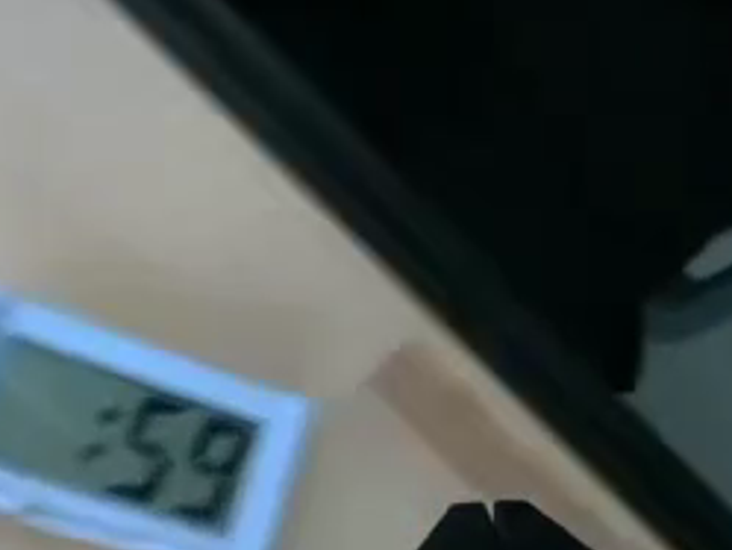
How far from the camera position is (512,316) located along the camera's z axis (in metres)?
0.216

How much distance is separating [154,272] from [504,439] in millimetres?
81

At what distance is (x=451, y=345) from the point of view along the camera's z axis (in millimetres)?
208

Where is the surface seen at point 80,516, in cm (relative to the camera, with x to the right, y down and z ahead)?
(-4.7, 4.0, 15.5)

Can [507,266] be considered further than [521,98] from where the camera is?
No

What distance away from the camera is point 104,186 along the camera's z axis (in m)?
0.192

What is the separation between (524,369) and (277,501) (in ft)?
0.234

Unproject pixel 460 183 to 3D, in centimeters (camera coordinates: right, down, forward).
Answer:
(2.2, -2.1, 22.4)

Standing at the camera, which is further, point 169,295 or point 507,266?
point 507,266

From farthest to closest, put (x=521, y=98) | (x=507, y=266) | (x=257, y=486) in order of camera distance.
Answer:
(x=521, y=98)
(x=507, y=266)
(x=257, y=486)

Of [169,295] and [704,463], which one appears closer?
[169,295]

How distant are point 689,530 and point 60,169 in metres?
0.158

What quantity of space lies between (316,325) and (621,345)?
77mm

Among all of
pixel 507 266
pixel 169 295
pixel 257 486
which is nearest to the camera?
pixel 257 486

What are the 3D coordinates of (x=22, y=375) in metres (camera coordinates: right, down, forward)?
(-0.057, 0.017, 0.160)

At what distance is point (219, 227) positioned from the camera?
19.8cm

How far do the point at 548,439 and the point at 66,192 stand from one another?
11.3cm

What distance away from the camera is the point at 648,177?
0.253 metres

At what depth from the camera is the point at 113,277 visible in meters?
0.186

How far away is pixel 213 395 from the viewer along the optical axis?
17.0 cm

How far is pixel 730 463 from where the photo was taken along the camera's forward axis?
0.225m

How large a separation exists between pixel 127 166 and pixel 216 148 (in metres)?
0.019

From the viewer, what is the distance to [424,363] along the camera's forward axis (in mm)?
204
